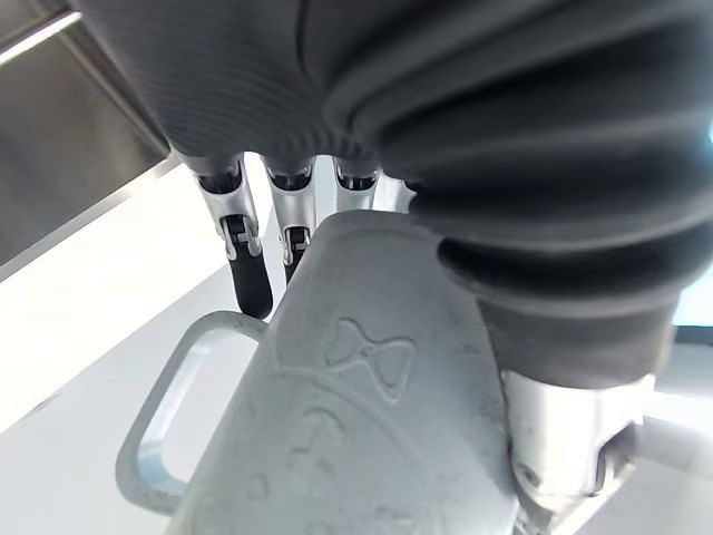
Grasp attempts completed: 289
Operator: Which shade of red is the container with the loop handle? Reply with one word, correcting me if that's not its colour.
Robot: Grey
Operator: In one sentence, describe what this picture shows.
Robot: A black and silver robotic hand is close to a grey, cup-like container with a handle and raised designs, above a pale surface.
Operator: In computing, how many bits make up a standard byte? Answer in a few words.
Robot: Eight bits
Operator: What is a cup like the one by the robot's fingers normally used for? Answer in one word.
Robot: Drinking
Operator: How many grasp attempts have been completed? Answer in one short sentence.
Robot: 289 grasp attempts have been completed.
Operator: i need the depth for the surface at 250,484
Measure in cm. A rough figure will do.
Robot: 7 cm
Operator: Depth estimate for the surface at 504,392, please. Measure in cm. A rough figure will do.
Robot: 7 cm
Operator: Can you tell me whether the surface at 241,162 or the cup located at 368,435 is closer to the camera?
Robot: the cup located at 368,435
